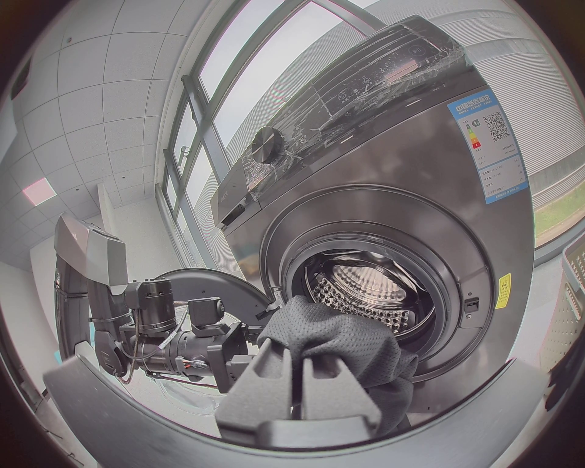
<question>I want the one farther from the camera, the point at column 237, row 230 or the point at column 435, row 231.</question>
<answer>the point at column 237, row 230</answer>
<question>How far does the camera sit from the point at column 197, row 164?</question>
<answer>1.77 metres</answer>
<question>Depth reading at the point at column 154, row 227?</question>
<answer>2.84 metres</answer>
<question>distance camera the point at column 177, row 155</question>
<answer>2.09 metres</answer>
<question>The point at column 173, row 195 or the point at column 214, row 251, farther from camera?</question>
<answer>the point at column 173, row 195</answer>
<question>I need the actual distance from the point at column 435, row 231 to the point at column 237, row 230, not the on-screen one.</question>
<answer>0.38 metres</answer>
